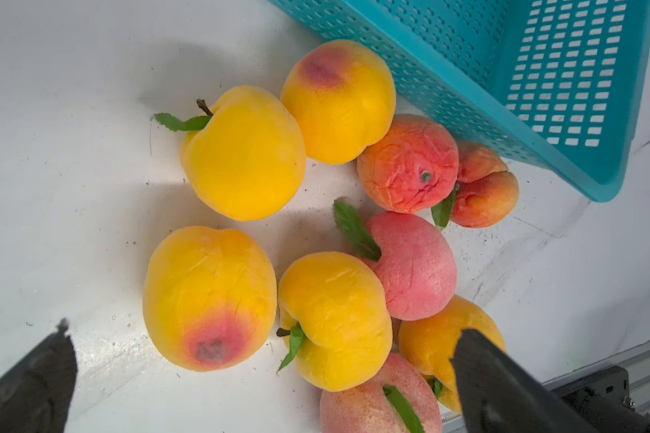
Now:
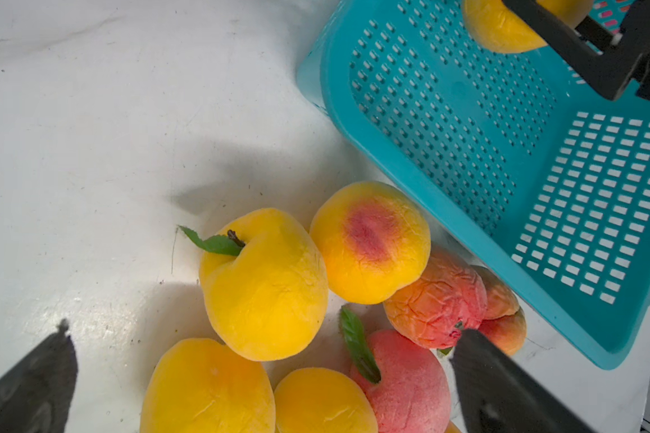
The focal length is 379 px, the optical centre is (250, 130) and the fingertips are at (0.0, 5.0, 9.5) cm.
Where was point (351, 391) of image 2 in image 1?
[352, 261]
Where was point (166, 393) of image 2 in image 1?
[159, 260]
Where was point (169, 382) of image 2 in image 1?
[162, 252]
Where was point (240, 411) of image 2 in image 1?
[234, 264]
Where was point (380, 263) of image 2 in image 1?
[341, 91]
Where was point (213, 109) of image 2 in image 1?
[172, 12]
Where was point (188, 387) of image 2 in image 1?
[180, 251]
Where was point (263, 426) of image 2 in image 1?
[261, 278]
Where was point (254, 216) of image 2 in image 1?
[224, 95]
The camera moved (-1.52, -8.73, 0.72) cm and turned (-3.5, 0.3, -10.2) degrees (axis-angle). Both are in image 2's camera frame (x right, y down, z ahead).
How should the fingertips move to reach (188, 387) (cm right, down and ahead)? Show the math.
Match in image 1: (180, 251)
Lens distortion: small
Without the rotation = (180, 251) rotated by (3.5, -0.3, 10.2) degrees = (161, 212)
Shift in y = 212 - 387 = -175 px
Pixels from centre = 212 - 130 = 82 px
Depth = (focal length * move down - pixels from centre * move ahead) / shift = (379 * (-8.73) - 82 * 0.72) / (-175) = (-3308.67 - 59.04) / (-175) = -3367.71 / (-175) = 19.2 cm
Right of the camera ~ -3.2 cm
Down from the camera ~ 12.2 cm
Offset = (right, down, depth) - fingertips = (-3.2, 12.2, 19.2) - (0.0, 5.0, 9.5) = (-3.2, 7.2, 9.7) cm
Between the fingers? no
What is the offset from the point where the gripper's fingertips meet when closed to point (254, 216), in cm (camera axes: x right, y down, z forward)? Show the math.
Match in image 1: (224, 95)
Lens distortion: small
Without the rotation = (224, 95) rotated by (3.5, -0.3, 10.2) degrees = (231, 67)
Shift in y = 67 - 216 = -149 px
Pixels from centre = 67 - 130 = -63 px
Depth = (focal length * move down - pixels from centre * move ahead) / shift = (379 * (-8.73) - (-63) * 0.72) / (-149) = (-3308.67 - (-45.36)) / (-149) = -3263.31 / (-149) = 21.9 cm
Right of the camera ~ 0.2 cm
Down from the camera ~ 4.6 cm
Offset = (right, down, depth) - fingertips = (0.2, 4.6, 21.9) - (0.0, 5.0, 9.5) = (0.2, -0.4, 12.4) cm
Between the fingers? no
